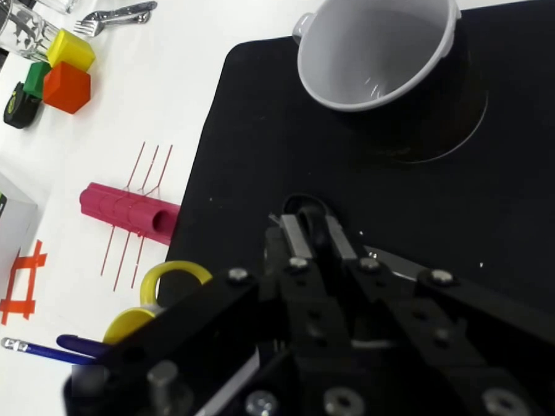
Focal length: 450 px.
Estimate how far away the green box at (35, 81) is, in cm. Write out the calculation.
Physical size ≈ 5.5 cm
Opposite edges: (31, 95), (41, 62)
Apparent size = √((41 − 31)² + (95 − 62)²) = 34 px
Depth = focal length × physical size / apparent size = 450 × 5.5 / 34 = 72.8 cm
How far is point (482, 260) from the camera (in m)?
0.278
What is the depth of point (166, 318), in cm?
10.6
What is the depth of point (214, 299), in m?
0.113
